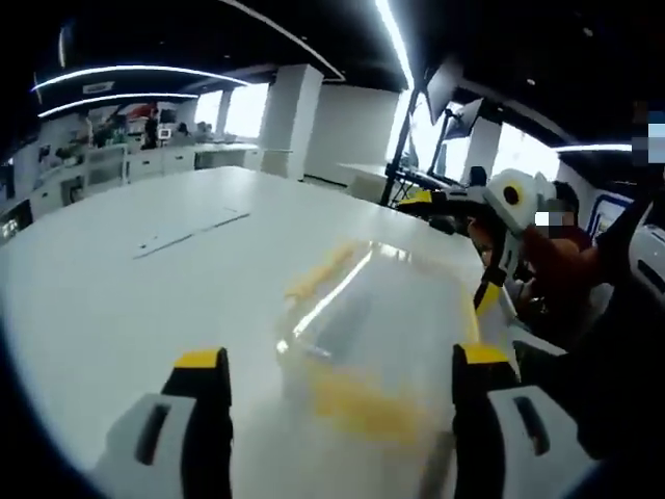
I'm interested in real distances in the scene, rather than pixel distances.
Between the spot at pixel (266, 189) and the spot at pixel (274, 244), the distance is 0.409 m.
Between the spot at pixel (490, 105) and the spot at pixel (194, 219), the distance is 5.468 m.
Between the spot at pixel (188, 207) and the spot at pixel (334, 411), the distance is 0.531 m.
From the viewpoint of this photo, the spot at pixel (361, 112) is 4.405 m away.
The spot at pixel (490, 105) sits 3.082 m from the camera.
The range from the camera to the spot at pixel (266, 189) is 0.710 m.
The z-distance from the camera to the spot at pixel (274, 244) is 0.376 m.
